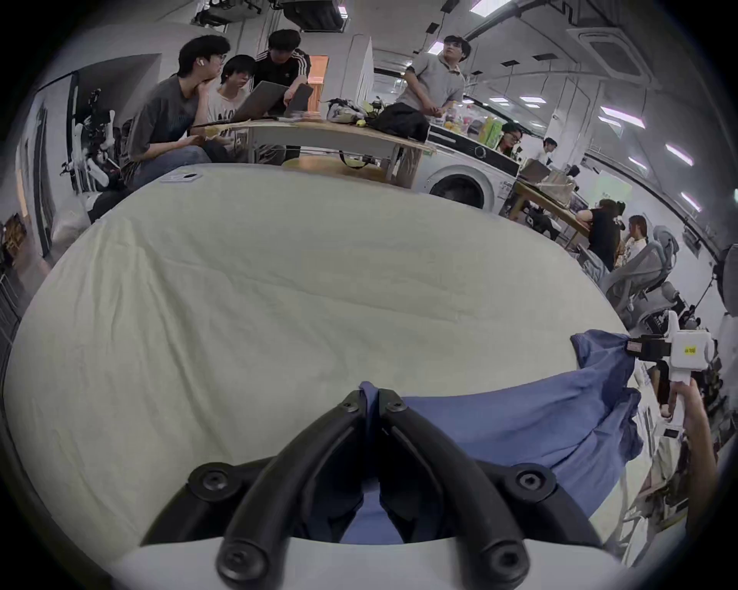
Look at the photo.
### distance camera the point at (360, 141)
about 807 mm

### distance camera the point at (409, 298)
about 311 mm

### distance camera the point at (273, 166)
about 678 mm

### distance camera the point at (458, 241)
about 498 mm

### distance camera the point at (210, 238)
about 305 mm

